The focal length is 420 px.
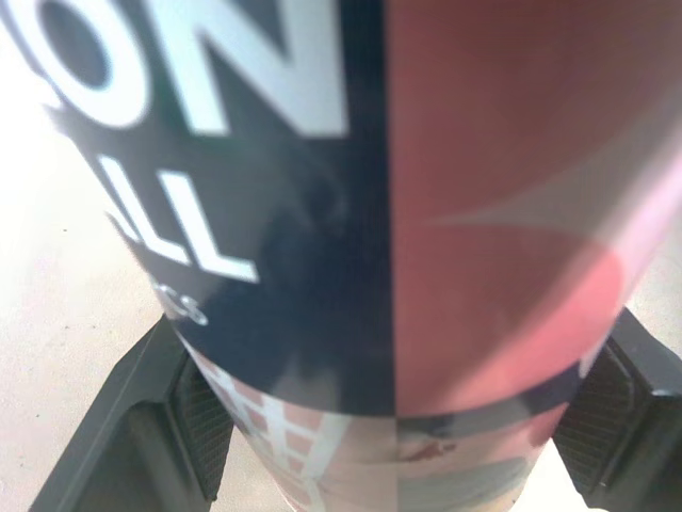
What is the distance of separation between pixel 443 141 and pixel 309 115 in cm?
1.2

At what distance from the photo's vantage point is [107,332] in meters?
0.13

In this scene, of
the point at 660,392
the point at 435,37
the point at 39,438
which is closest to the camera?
the point at 435,37

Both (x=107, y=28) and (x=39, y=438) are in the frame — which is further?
(x=39, y=438)

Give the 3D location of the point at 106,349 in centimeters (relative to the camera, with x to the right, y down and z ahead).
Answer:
(-7.3, 2.9, 12.8)

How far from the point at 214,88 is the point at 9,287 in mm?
142

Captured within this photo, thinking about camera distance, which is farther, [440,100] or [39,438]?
[39,438]

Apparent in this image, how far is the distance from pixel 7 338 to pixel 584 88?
162 millimetres

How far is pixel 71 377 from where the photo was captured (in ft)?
0.41

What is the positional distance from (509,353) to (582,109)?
3.1cm

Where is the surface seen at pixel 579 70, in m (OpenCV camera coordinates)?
(0.021, -0.016, 0.036)

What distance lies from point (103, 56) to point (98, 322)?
11.5 centimetres

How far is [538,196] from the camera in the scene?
4.2cm

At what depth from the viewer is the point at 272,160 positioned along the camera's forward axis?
0.131 feet

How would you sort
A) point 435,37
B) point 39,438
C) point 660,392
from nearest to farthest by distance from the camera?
point 435,37 < point 660,392 < point 39,438

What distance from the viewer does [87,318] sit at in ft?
0.43

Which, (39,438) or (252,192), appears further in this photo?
(39,438)

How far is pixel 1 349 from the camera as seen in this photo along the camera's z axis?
129mm

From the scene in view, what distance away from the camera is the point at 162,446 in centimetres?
6.0

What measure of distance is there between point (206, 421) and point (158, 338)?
15 millimetres

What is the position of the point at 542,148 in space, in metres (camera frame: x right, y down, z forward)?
(0.019, -0.010, 0.039)

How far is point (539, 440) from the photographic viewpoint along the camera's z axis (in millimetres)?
64

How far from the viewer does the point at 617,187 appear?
43mm
